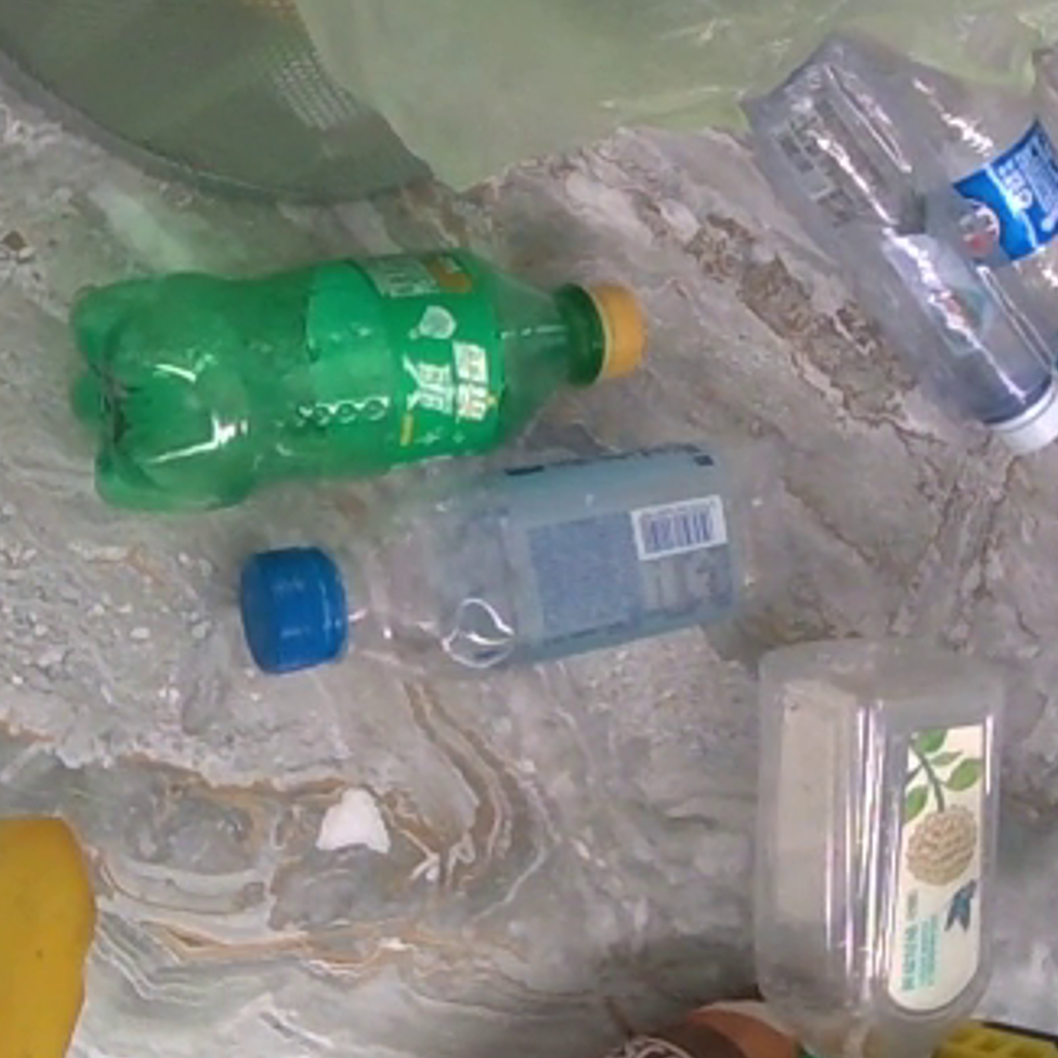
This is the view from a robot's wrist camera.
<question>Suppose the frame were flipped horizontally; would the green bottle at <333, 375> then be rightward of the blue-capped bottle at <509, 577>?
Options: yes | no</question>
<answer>yes</answer>
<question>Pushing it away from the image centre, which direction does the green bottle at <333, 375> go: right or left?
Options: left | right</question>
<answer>left</answer>
